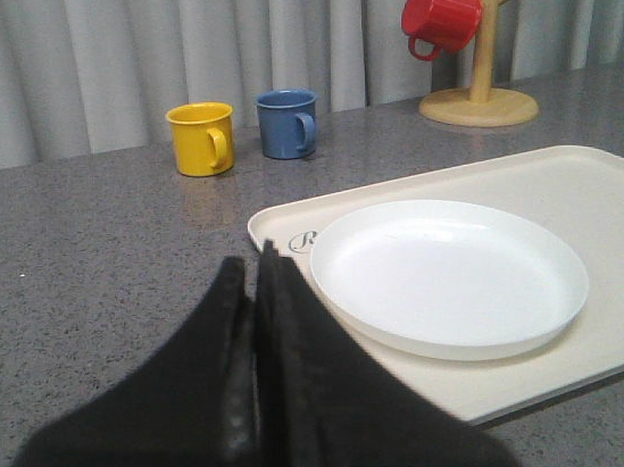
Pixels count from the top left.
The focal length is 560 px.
If you extend the line from the yellow mug at (200, 125) through the red mug at (440, 15) beyond the red mug at (440, 15), does it keep heading left or right horizontally?
right
If something struck the plate at (438, 278) on its right as seen in the photo, would the plate at (438, 278) move toward the edge or the middle of the frame?
the middle
Approaching the red mug at (440, 15) to sweep it over to the blue mug at (286, 111): come at it from the right or left, in camera terms?
right
